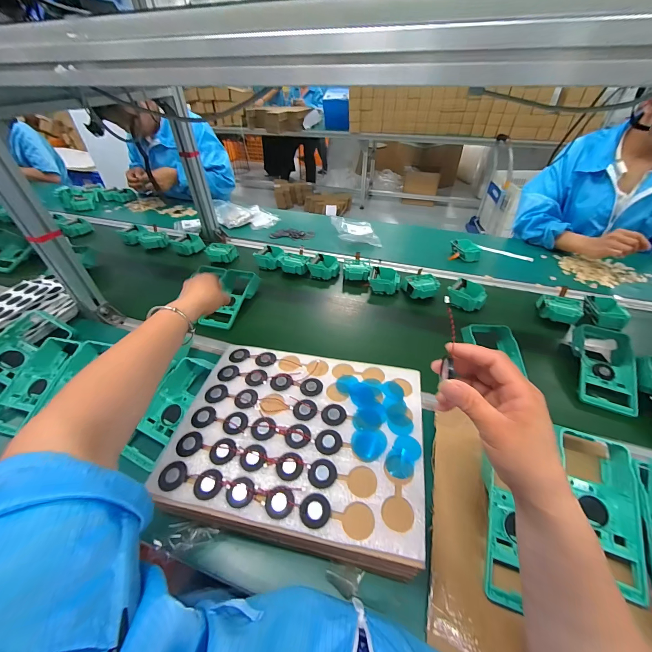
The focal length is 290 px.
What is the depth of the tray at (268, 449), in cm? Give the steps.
Edges: (145, 484), (425, 482)
Real size ≈ 38.4 cm
Apparent size = √((425 - 145)² + (484 - 482)²) = 280 px
Distance = focal length × real size / apparent size = 290 × 38.4 / 280 = 39.8 cm
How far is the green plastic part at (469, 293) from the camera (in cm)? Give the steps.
Edges: (447, 295), (487, 295)
Real size ≈ 9.6 cm
Apparent size = 487 - 447 = 40 px
Distance = focal length × real size / apparent size = 290 × 9.6 / 40 = 69.6 cm
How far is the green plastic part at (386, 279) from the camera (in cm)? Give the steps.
Edges: (368, 280), (400, 280)
Real size ≈ 8.7 cm
Apparent size = 400 - 368 = 32 px
Distance = focal length × real size / apparent size = 290 × 8.7 / 32 = 78.8 cm
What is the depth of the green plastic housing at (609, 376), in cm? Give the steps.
Edges: (601, 327), (608, 411)
Real size ≈ 15.7 cm
Apparent size = √((608 - 601)² + (411 - 327)²) = 84 px
Distance = focal length × real size / apparent size = 290 × 15.7 / 84 = 54.2 cm
